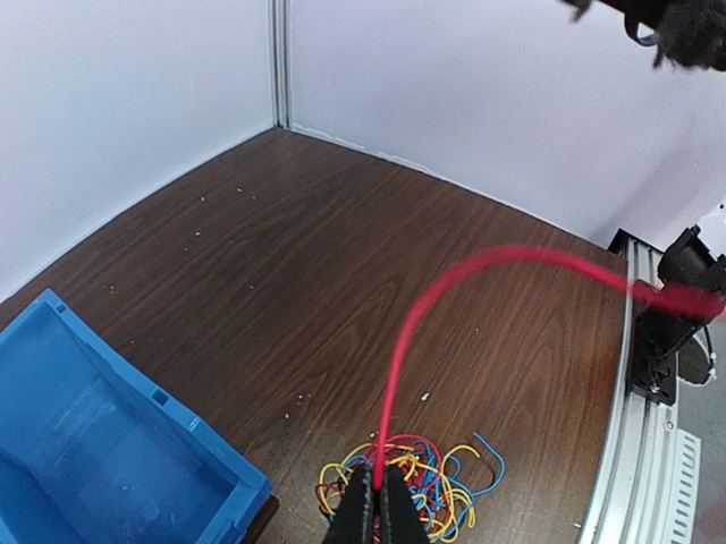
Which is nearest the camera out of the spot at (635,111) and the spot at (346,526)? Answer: The spot at (346,526).
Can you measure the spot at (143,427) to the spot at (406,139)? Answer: About 60.8 cm.
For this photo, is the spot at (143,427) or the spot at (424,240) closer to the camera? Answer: The spot at (143,427).
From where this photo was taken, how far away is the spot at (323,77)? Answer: About 66.8 cm.
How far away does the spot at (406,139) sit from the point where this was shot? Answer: About 66.3 cm.
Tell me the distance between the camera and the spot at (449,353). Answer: About 37.2 cm.
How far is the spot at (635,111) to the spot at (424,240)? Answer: About 37.0 cm.
